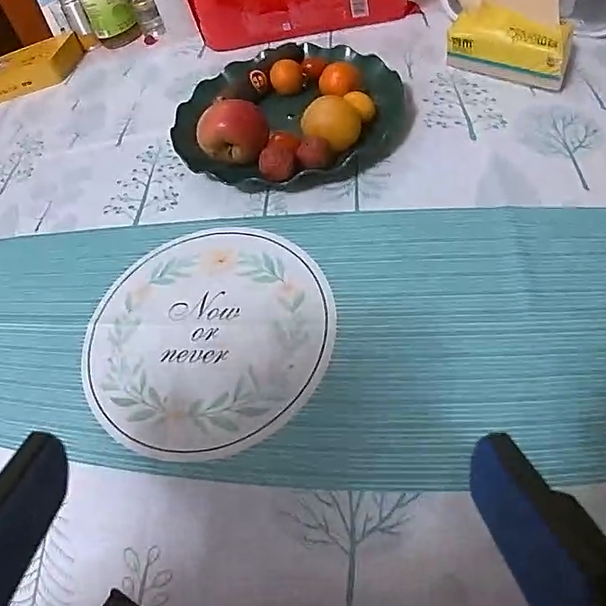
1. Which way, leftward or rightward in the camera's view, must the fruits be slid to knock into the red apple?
leftward
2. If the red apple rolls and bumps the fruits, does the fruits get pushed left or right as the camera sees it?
right
